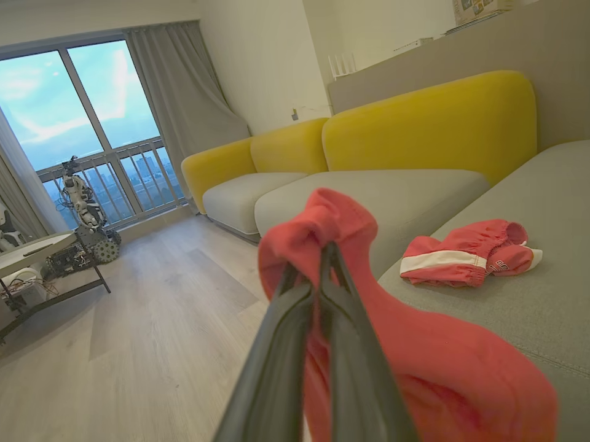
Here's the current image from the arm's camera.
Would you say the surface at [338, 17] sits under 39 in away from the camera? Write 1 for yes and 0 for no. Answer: 0
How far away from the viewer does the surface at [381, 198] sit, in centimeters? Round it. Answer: About 105 cm
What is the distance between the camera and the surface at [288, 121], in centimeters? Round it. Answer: About 274 cm
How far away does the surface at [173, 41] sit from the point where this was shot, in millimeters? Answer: About 3207 mm
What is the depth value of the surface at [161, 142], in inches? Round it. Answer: About 140 in
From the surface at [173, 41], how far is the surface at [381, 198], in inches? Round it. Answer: About 128 in
